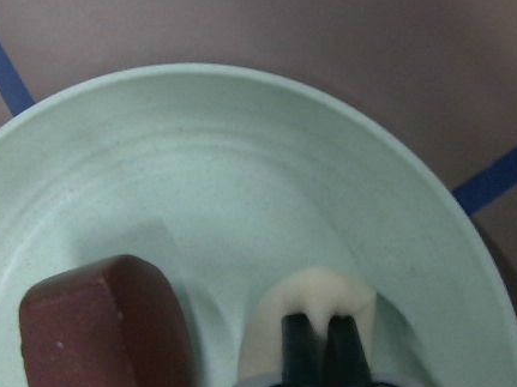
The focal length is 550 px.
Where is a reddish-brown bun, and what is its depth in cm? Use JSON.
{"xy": [102, 332], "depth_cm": 14.4}
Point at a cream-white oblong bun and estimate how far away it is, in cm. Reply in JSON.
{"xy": [313, 290], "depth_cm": 16.3}
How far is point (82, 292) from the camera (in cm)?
14.8
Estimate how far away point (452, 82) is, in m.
0.186
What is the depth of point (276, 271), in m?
0.180
